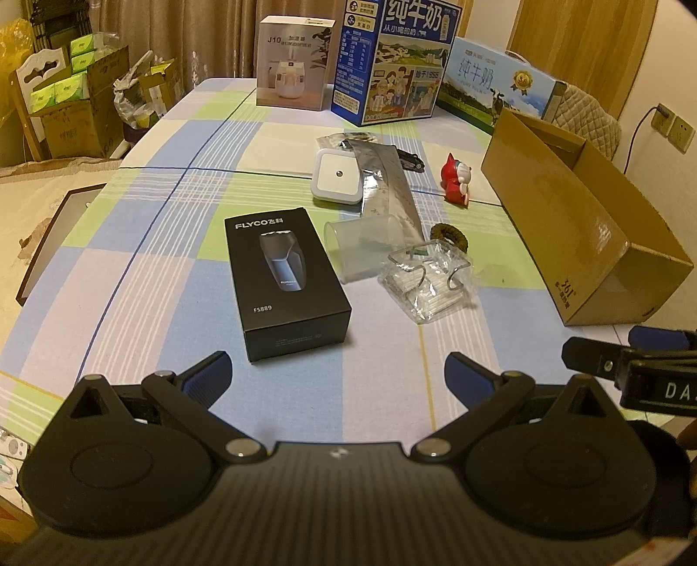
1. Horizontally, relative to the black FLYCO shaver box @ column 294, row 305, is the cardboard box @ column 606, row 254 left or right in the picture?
Right.
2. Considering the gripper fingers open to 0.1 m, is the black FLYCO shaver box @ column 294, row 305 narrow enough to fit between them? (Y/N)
Y.
